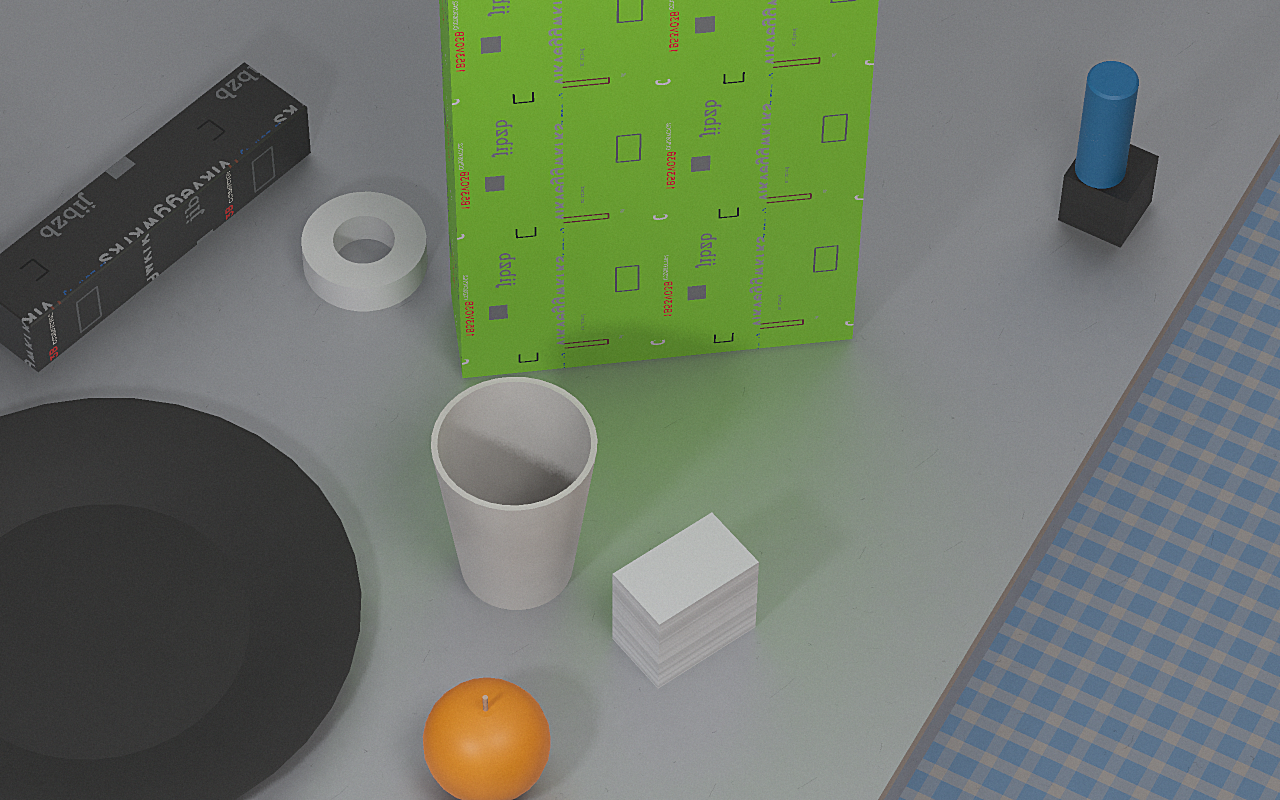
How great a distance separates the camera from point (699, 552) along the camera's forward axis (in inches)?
82.44

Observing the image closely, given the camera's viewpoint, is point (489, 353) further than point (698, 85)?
Yes

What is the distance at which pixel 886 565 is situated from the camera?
2.158 m

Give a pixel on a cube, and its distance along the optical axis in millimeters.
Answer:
(1111, 203), 2259 millimeters

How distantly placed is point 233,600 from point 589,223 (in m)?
0.254

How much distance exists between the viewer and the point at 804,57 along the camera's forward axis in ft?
6.764

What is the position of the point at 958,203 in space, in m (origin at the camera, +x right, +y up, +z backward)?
(0.168, 0.104, -2.298)

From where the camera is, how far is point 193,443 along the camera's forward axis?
2.180 meters

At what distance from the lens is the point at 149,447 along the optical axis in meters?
2.181

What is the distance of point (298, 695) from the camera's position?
209.1cm

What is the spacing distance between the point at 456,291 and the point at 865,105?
0.241 meters

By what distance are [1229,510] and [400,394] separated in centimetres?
90.7

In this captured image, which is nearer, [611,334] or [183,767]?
[183,767]

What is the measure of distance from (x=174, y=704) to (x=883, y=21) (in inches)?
22.54

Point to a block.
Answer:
(684, 600)

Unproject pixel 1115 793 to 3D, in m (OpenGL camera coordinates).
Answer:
(0.308, -0.255, -2.821)

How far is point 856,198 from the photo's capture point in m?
2.151

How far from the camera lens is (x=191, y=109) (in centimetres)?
228.2
